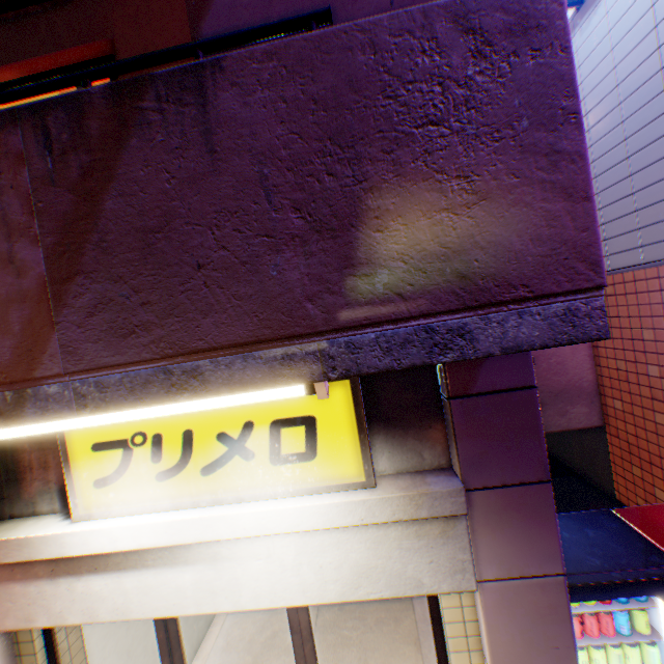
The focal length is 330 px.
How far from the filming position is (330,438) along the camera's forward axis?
215 cm

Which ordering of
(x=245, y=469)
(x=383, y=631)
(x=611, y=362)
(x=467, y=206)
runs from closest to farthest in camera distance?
(x=467, y=206)
(x=245, y=469)
(x=383, y=631)
(x=611, y=362)

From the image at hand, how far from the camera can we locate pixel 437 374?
2.24m

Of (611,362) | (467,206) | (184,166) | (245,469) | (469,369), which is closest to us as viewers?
(467,206)

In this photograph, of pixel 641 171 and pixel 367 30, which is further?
pixel 641 171

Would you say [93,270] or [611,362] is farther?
[611,362]

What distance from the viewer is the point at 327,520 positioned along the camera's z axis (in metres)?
2.06

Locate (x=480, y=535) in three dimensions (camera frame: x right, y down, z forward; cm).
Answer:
(94, 128, 209)

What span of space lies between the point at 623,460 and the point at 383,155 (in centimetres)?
799

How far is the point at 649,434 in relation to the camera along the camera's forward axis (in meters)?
5.55

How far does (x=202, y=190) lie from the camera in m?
1.22

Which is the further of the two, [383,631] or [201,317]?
[383,631]

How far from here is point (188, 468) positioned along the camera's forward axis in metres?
2.24

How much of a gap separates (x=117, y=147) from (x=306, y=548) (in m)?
2.37

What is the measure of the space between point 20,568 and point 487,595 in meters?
3.20

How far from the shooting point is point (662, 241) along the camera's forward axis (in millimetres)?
4781

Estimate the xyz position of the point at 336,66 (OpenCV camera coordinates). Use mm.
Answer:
(16, -931, 1166)

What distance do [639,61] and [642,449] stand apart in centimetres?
605

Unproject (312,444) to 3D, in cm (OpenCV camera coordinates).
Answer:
(-12, 73, 216)

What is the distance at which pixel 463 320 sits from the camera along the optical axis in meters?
1.18

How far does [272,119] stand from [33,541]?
302 centimetres

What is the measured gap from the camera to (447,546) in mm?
2074

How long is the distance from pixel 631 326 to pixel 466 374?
5484 mm
